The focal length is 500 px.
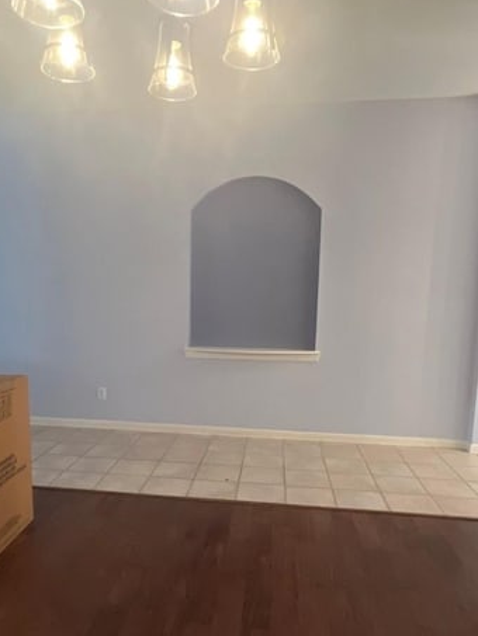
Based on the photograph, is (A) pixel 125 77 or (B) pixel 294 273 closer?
(A) pixel 125 77

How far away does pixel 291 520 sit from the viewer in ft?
9.25

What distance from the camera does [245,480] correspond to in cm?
338

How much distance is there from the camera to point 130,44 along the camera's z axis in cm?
304

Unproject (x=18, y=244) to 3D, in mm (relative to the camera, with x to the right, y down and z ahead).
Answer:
(-1963, -628, 4425)

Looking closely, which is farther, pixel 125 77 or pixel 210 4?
pixel 125 77

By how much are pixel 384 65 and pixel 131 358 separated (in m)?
2.92

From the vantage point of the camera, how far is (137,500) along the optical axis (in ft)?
9.87

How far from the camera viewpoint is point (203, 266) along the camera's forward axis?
15.0 feet

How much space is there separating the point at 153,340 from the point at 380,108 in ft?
8.58

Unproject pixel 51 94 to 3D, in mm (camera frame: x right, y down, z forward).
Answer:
(-1394, -1622, 3781)

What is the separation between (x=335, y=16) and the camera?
112 inches

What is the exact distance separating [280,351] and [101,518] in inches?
83.8

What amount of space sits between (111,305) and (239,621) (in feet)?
9.97

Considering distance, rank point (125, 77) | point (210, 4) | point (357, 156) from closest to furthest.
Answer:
point (210, 4)
point (125, 77)
point (357, 156)

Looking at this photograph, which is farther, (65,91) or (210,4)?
(65,91)

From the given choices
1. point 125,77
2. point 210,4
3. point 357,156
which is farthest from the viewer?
point 357,156

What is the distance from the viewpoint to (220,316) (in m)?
4.57

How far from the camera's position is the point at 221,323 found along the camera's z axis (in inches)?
180

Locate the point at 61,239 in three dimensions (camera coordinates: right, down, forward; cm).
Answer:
(-157, -67, 440)

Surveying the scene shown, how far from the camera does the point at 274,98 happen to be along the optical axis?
405 centimetres

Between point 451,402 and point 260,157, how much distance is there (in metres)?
2.57

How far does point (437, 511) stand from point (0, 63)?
3.93 meters
